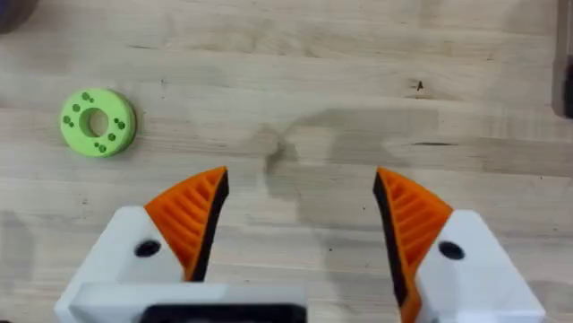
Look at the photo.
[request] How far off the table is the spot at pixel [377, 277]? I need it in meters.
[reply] Its height is 0.000 m.
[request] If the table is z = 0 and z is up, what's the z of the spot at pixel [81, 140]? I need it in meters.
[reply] Its height is 0.017 m.
